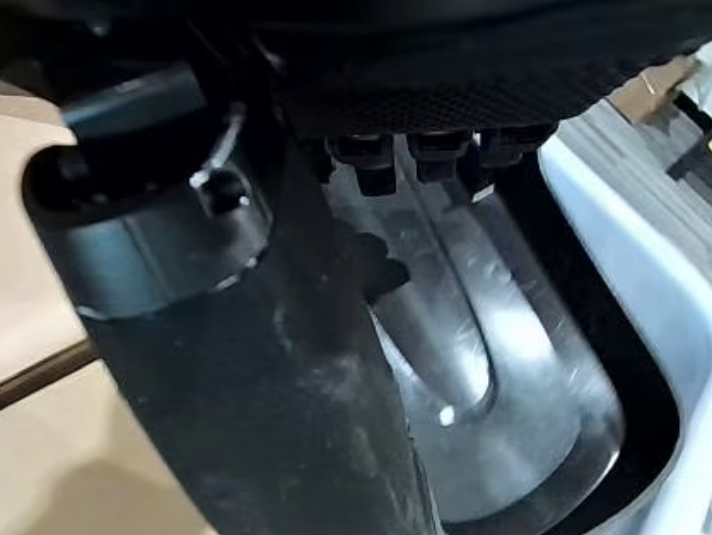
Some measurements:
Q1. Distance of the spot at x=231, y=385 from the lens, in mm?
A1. The spot at x=231, y=385 sits about 72 millimetres away.

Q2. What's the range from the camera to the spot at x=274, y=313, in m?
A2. It's 0.069 metres away.

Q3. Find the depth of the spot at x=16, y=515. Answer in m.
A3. I'd say 0.149 metres.

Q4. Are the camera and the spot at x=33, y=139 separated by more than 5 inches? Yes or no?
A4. yes

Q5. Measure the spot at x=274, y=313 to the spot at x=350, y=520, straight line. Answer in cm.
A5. The distance is about 4.6 centimetres.

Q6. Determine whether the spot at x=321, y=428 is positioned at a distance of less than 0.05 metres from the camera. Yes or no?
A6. no

